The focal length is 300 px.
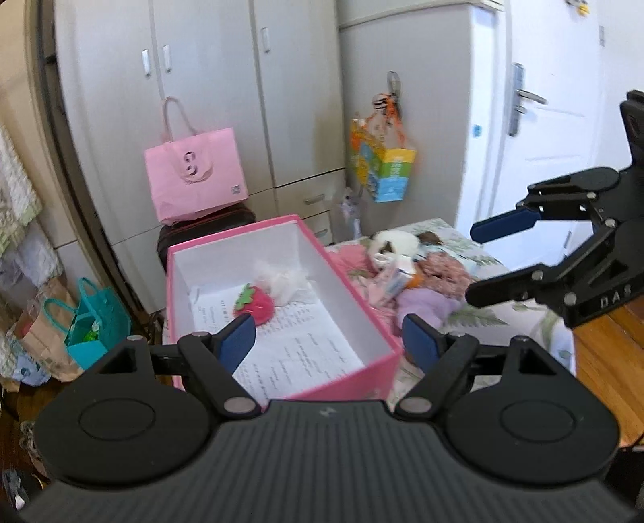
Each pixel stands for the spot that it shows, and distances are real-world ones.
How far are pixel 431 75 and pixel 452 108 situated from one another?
0.398 feet

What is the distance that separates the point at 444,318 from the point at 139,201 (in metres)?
1.023

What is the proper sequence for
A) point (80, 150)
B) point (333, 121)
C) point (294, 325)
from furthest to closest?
point (333, 121) → point (80, 150) → point (294, 325)

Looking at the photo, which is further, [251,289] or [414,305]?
[251,289]

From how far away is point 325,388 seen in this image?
0.224m

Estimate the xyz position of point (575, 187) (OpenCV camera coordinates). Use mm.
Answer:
(180, -44, 157)

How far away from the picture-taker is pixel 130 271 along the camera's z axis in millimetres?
1017

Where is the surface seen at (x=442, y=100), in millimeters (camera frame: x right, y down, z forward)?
(319, -402, 705)

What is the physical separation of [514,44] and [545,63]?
18.9cm

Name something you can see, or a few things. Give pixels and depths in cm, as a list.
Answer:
- colourful bag (382, 169): 88.1 cm
- white plush animal (393, 243): 46.0 cm
- pink bag (195, 177): 88.5 cm
- red plush strawberry (258, 302): 40.6 cm
- pink box (358, 306): 31.5 cm
- white fluffy toy (287, 280): 43.7 cm

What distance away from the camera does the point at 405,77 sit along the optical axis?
80.5 cm

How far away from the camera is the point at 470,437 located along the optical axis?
47mm

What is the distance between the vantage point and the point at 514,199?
0.855 meters

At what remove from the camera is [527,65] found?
1.955 ft

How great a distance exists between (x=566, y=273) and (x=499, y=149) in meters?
0.779

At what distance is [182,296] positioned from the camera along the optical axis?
39.2 cm

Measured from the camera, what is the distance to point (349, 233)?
133.8cm

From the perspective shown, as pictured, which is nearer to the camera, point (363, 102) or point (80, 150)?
point (80, 150)
